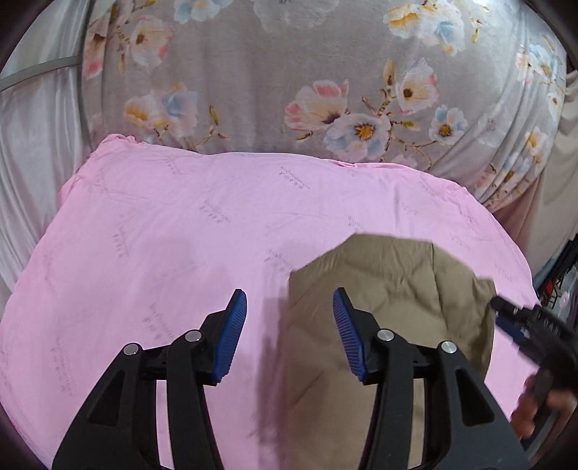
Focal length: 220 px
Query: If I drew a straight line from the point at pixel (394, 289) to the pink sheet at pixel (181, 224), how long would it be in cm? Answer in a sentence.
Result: The distance separating the point at pixel (394, 289) and the pink sheet at pixel (181, 224) is roughly 41.1 centimeters.
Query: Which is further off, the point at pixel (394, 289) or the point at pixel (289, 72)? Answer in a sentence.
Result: Measured from the camera, the farther of the point at pixel (394, 289) and the point at pixel (289, 72) is the point at pixel (289, 72).
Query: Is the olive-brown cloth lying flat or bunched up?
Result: It is bunched up, with raised folds and creases.
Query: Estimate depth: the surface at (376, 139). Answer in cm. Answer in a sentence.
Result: From the lens, the surface at (376, 139) is about 64.1 centimeters away.
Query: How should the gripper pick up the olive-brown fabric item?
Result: Pinch a loose fold gently
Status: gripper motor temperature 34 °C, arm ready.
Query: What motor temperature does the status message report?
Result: It reports a gripper motor temperature of 34 °C.
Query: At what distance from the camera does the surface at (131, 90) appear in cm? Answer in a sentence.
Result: From the viewpoint of this photo, the surface at (131, 90) is 44.1 centimeters away.
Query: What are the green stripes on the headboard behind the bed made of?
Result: The headboard has a floral pattern rather than green stripes.
